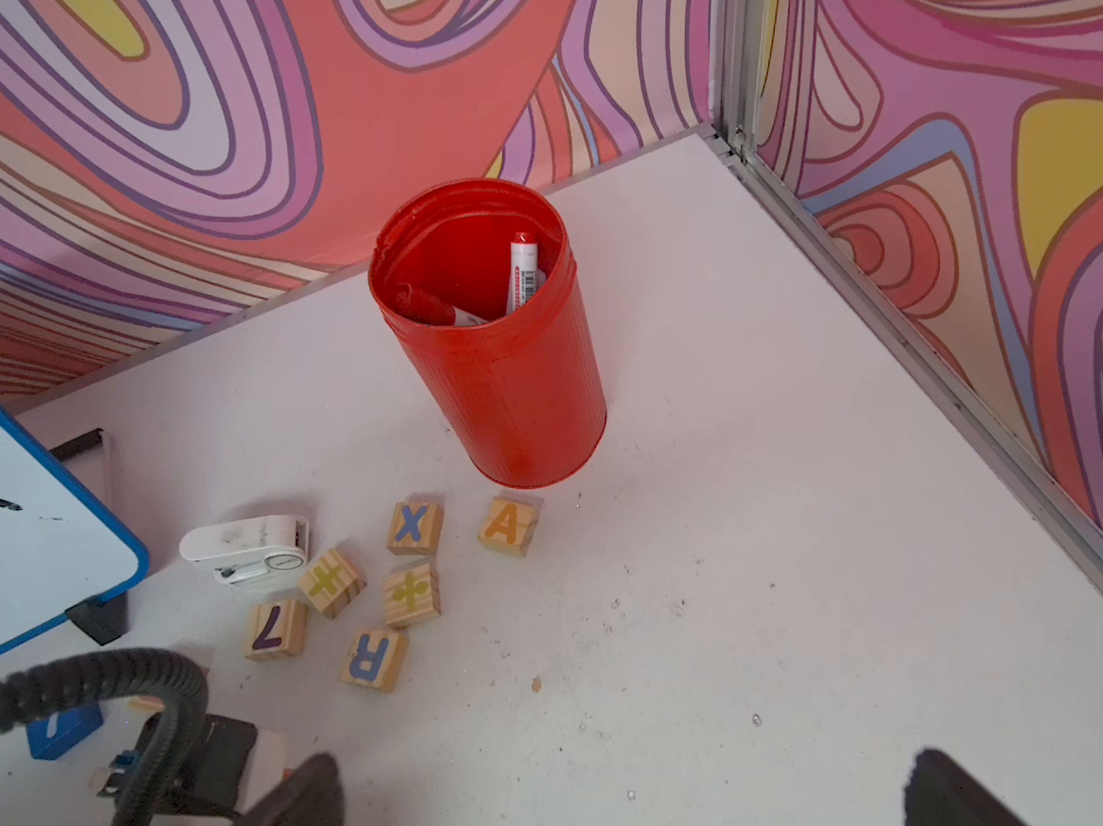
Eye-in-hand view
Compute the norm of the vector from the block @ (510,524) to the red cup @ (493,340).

Approximately 13.5 centimeters

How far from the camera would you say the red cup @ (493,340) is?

Approximately 28.8 centimeters

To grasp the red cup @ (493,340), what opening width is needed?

Approximately 9.7 centimeters

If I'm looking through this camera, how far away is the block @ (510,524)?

Approximately 38.3 centimeters

